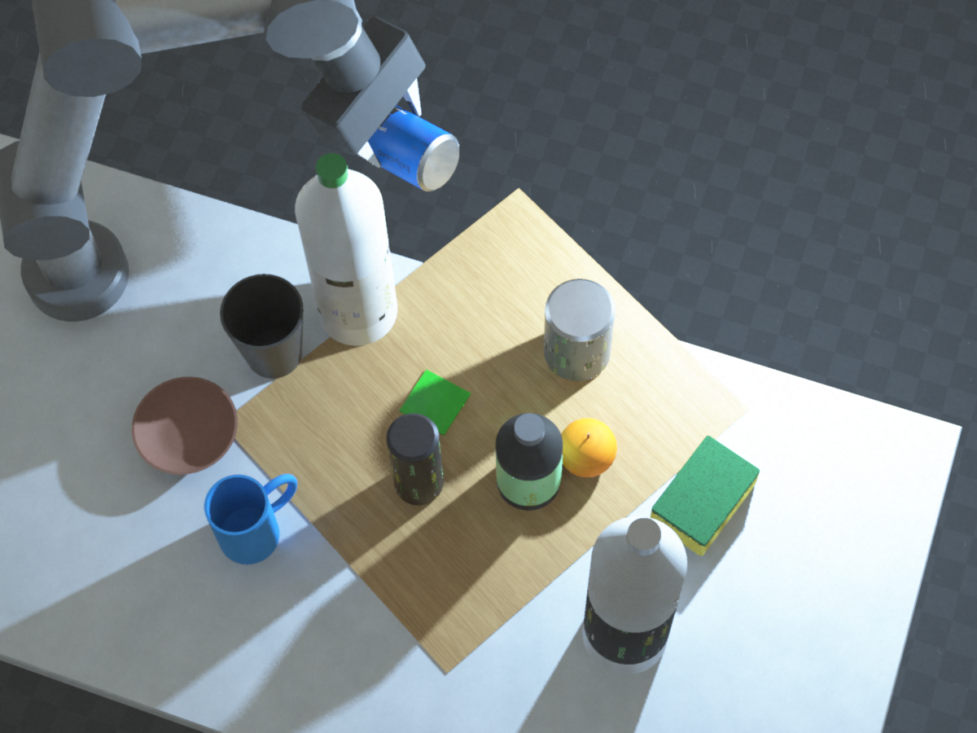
Range to the bottle at (x=633, y=594)? Reply in plain English.
The bottle at (x=633, y=594) appears at a camera distance of 5.3 feet.
From this vantage point, how far off is the sponge at (x=705, y=494)? Reply in plain English.
The z-distance from the camera to the sponge at (x=705, y=494) is 6.1 feet.
Find the depth of the tile at (x=435, y=401). Reply in plain English.
The tile at (x=435, y=401) sits 6.4 feet from the camera.
